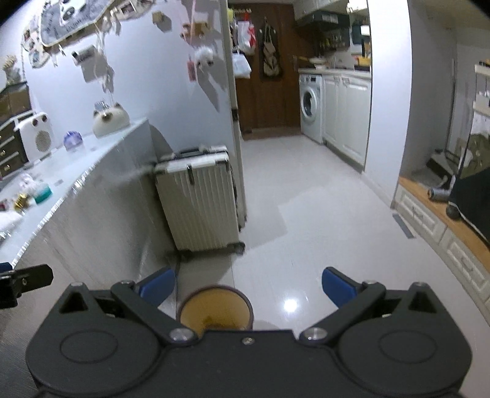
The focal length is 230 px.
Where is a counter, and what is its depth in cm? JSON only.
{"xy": [76, 171], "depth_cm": 44.3}
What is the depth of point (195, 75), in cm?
88.1
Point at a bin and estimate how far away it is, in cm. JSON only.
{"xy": [214, 309], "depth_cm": 78.3}
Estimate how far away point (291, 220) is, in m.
1.405
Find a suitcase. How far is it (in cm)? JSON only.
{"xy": [199, 205], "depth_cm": 100.9}
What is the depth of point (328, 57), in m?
2.412
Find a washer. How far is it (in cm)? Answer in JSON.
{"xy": [311, 107], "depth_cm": 242.0}
